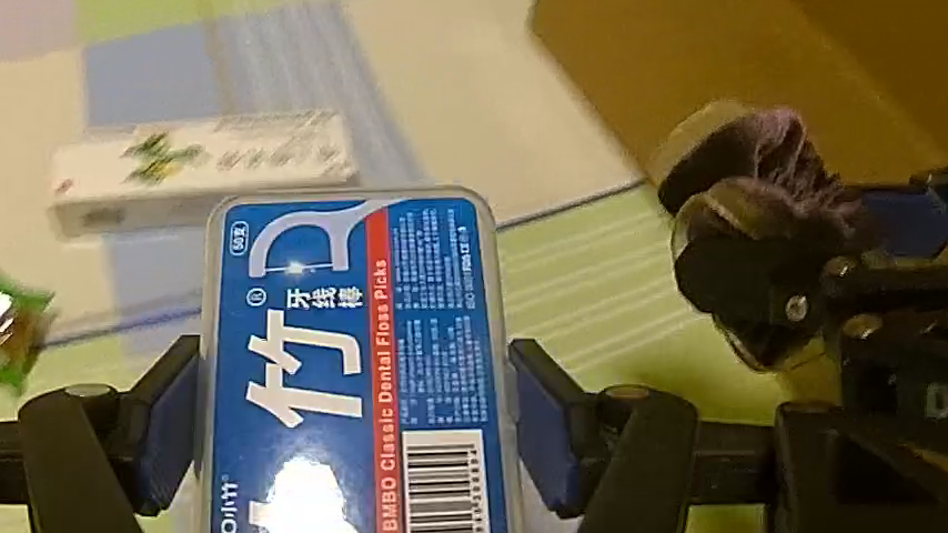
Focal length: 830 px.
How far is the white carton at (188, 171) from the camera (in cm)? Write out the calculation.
Physical size ≈ 12.7 cm
Endpoints: (51, 187), (352, 154)
Size in the image = √((352 - 51)² + (187 - 154)²) = 303 px
Depth = focal length × physical size / size in the image = 830 × 12.7 / 303 = 34.8 cm
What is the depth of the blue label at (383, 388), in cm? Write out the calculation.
Physical size ≈ 4.7 cm
Endpoints: (211, 394), (499, 385)
Size in the image = √((499 - 211)² + (394 - 385)²) = 288 px
Depth = focal length × physical size / size in the image = 830 × 4.7 / 288 = 13.5 cm
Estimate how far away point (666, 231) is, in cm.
36.8
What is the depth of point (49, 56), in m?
0.417
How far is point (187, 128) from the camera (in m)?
0.351
